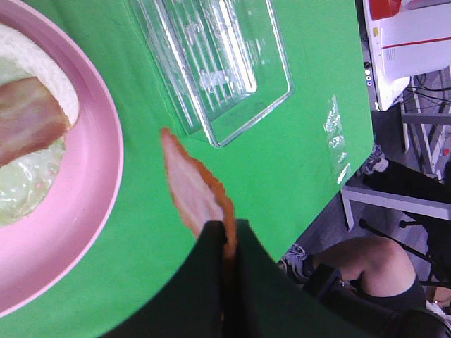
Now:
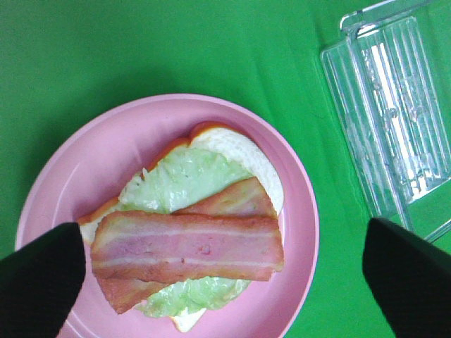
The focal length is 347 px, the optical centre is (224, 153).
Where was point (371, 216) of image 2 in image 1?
[183, 129]
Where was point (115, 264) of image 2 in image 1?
out of view
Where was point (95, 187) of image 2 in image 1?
out of view
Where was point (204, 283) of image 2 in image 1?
out of view
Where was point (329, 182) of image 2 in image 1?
[137, 94]
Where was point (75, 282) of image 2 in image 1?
on the gripper
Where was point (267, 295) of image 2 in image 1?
[75, 209]
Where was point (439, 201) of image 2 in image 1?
[242, 110]
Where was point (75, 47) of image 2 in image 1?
out of view
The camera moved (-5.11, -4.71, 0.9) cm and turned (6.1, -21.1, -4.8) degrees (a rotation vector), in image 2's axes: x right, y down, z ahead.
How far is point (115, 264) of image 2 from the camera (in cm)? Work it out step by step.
Same point in image 1: out of view, so can't triangulate
Depth ≈ 22.1 cm
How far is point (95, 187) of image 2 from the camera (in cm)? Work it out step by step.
Same point in image 1: out of view, so can't triangulate
Depth ≈ 23.7 cm
